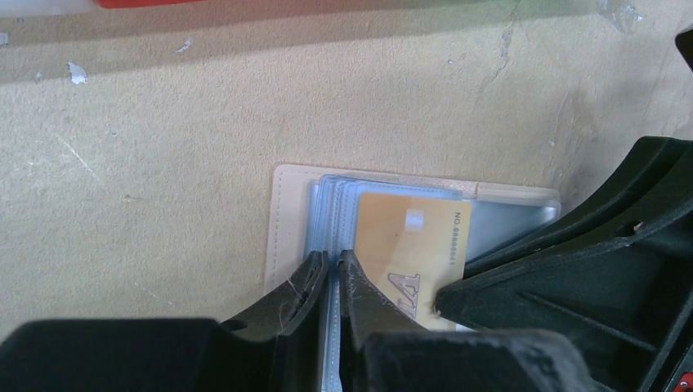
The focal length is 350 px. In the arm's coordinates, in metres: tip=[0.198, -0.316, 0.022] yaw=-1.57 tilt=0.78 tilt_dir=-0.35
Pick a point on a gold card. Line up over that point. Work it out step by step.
Gold card: pixel (412, 229)
Going straight down, the gripper lands at: (325, 250)
Gap right in the image ≈ 0.036 m
Gap up in the image ≈ 0.011 m
Image right, in the arm's axes = (cos(yaw), sin(yaw)) = (cos(-1.57), sin(-1.57)) = (0.001, -1.000)
Image up, in the arm's axes = (-sin(yaw), cos(yaw)) = (1.000, 0.001)
Move = gap right · image right + gap up · image up = 0.036 · (0.001, -1.000) + 0.011 · (1.000, 0.001) = (0.011, -0.036) m
New position = tip + move = (0.198, -0.316) + (0.011, -0.036) = (0.209, -0.352) m
Length of the move = √(0.011² + (-0.036)²) = 0.038 m
Lined up already (within 0.02 m)? 0.038 ≥ 0.02, so no
